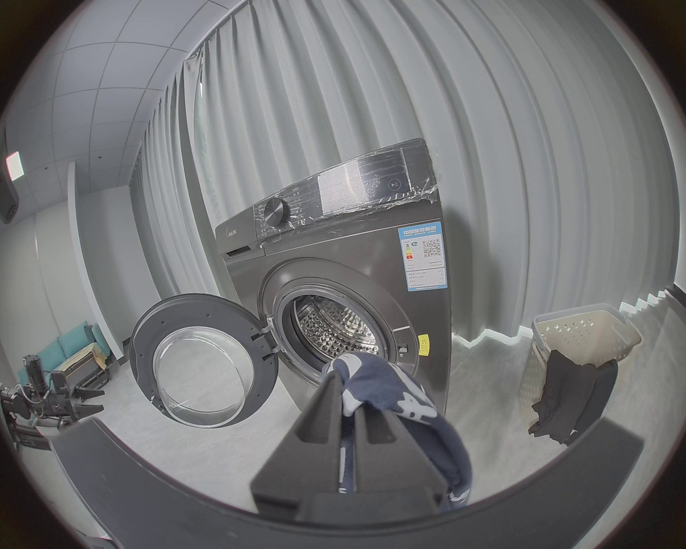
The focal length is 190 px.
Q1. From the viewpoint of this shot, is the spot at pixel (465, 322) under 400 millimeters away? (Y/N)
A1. N

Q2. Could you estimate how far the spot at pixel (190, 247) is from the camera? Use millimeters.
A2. Its depth is about 1273 millimeters.

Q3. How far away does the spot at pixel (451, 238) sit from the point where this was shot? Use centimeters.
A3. I'd estimate 77.2 centimeters.

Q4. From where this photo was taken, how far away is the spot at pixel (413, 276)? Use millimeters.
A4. I'd estimate 302 millimeters.

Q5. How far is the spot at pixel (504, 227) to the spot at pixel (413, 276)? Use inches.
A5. Estimated: 28.3 inches.

